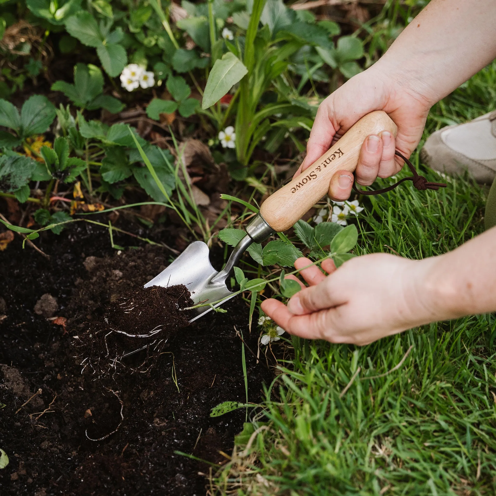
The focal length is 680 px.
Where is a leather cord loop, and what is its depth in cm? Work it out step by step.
Pixel: (414, 178)
Endpoints: (353, 186), (445, 184)
Span in pixels = √((445 - 353)² + (186 - 184)²) = 92 px
Real span ≈ 8.1 cm
Distance from the camera = focal length · real span / span in pixels = 680 · 8.1 / 92 = 59.9 cm
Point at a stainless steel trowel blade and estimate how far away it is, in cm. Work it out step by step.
Pixel: (194, 277)
Endpoints: (174, 260), (223, 301)
Span in pixels = √((223 - 174)² + (301 - 260)²) = 64 px
Real span ≈ 5.9 cm
Distance from the camera = focal length · real span / span in pixels = 680 · 5.9 / 64 = 62.7 cm
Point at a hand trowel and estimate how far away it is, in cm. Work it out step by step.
Pixel: (270, 218)
Endpoints: (147, 287), (387, 116)
Span in pixels = √((387 - 147)² + (287 - 116)²) = 295 px
Real span ≈ 25.1 cm
Distance from the camera = focal length · real span / span in pixels = 680 · 25.1 / 295 = 57.9 cm
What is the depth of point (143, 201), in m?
0.716
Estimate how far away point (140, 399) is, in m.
0.573
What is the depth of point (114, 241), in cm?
68.0
